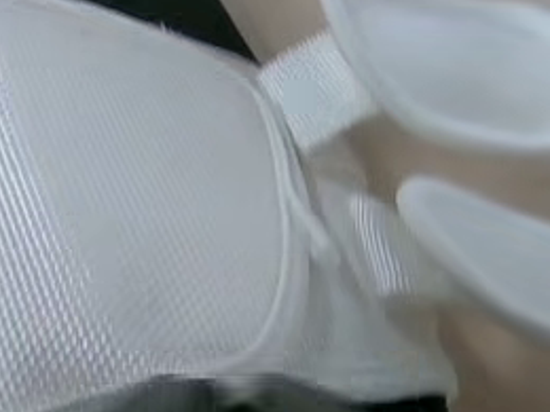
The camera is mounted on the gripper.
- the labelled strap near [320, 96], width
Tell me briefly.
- That'd be about 1.5 cm.
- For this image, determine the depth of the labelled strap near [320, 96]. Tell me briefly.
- Approximately 16.2 cm.
